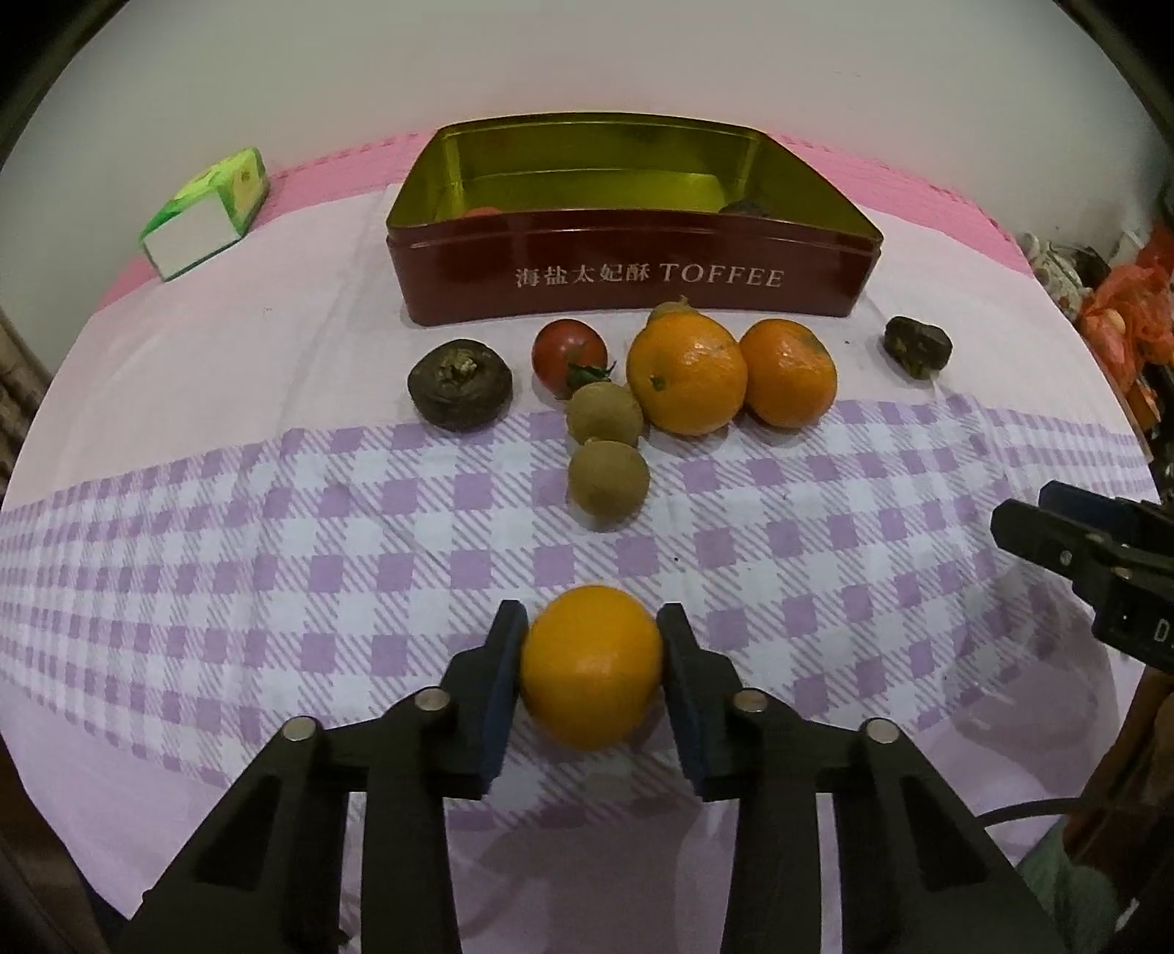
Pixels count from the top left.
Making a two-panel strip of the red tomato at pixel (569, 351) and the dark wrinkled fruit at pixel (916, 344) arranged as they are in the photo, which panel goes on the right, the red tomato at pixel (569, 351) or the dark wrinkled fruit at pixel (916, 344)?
the dark wrinkled fruit

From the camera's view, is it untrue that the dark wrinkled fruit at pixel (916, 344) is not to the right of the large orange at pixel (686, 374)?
yes

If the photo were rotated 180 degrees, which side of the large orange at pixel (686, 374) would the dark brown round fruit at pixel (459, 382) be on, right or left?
right

